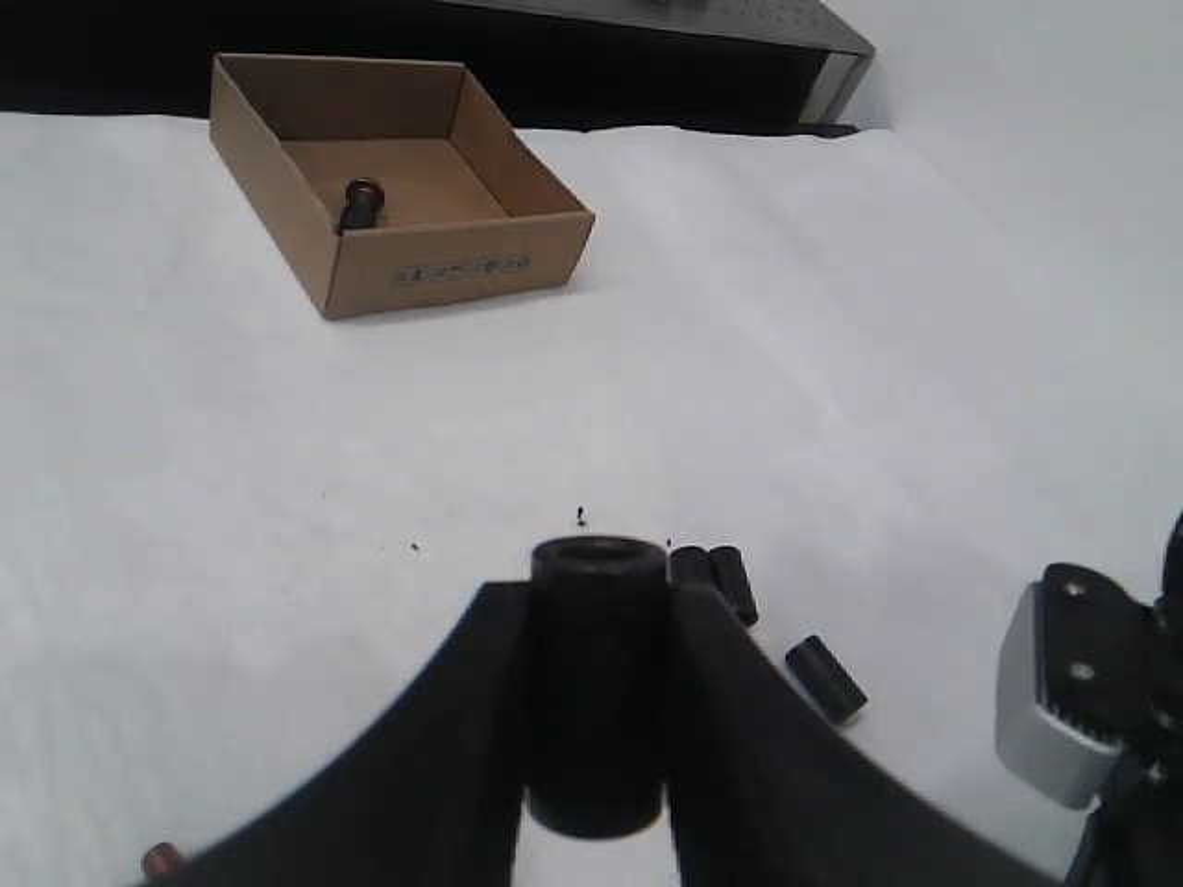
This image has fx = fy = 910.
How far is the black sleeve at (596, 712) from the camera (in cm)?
10.5
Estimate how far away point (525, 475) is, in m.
0.41
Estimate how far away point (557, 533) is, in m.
0.39
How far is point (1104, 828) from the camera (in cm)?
27.2
